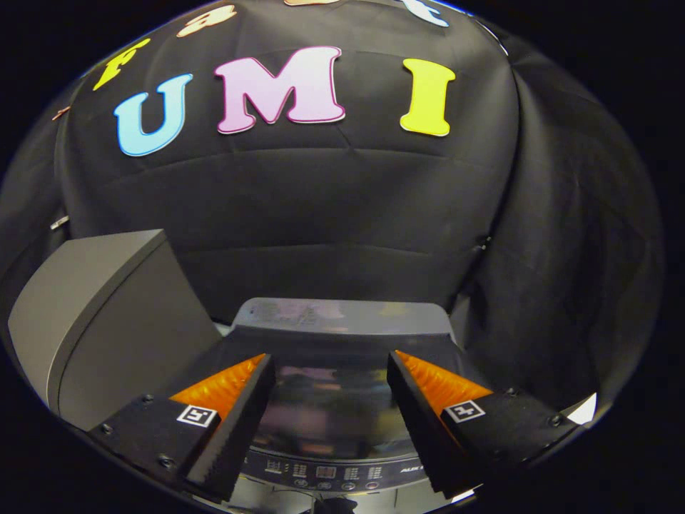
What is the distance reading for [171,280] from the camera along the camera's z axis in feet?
0.892

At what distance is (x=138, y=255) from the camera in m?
0.199

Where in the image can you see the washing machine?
(340,318)

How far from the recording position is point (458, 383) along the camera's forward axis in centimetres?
9.3

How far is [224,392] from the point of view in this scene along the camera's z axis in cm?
8.8

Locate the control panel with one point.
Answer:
(325, 472)

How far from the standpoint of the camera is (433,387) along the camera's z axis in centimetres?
9.6

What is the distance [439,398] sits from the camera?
8.4cm
